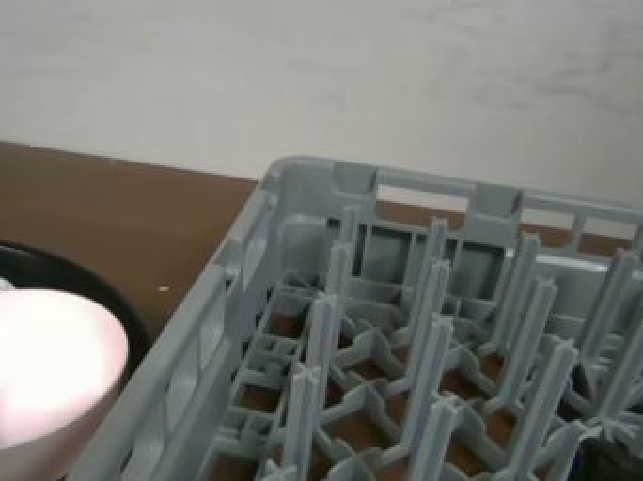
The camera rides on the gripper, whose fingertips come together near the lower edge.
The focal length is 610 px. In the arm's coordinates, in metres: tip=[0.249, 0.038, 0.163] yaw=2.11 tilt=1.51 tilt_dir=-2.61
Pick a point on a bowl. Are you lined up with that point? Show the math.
Bowl: at (0, 384)
Going straight down, the gripper lands: below the picture
Offset right in the picture ≈ -0.138 m
Offset up in the picture ≈ 0.194 m
Picture right, in the arm's axes = (cos(yaw), sin(yaw)) = (cos(2.11), sin(2.11)) = (-0.513, 0.858)
Picture up, in the arm's axes = (-sin(yaw), cos(yaw)) = (-0.858, -0.513)
Move = offset right × picture right + offset up × picture up = -0.138 × (-0.513, 0.858) + 0.194 × (-0.858, -0.513) = (-0.096, -0.218) m
Goal = tip + move = (0.249, 0.038) + (-0.096, -0.218) = (0.153, -0.180) m
Distance to move = √((-0.096)² + (-0.218)²) = 0.238 m
Lined up (within 0.02 m)? 0.238 ≥ 0.02, so no
